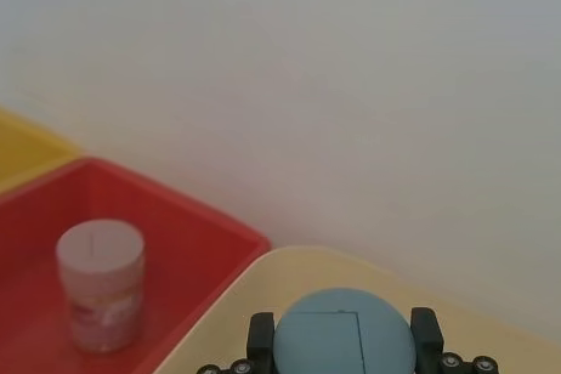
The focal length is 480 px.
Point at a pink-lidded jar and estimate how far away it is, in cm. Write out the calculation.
Position in the image: (100, 254)
Endpoints: (96, 219), (114, 349)
Size in the image = √((114 - 96)² + (349 - 219)²) = 131 px
Physical size ≈ 9.2 cm
Distance = focal length × physical size / size in the image = 480 × 9.2 / 131 = 33.7 cm
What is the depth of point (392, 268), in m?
0.417
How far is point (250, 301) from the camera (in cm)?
34.5
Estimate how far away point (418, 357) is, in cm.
15.8
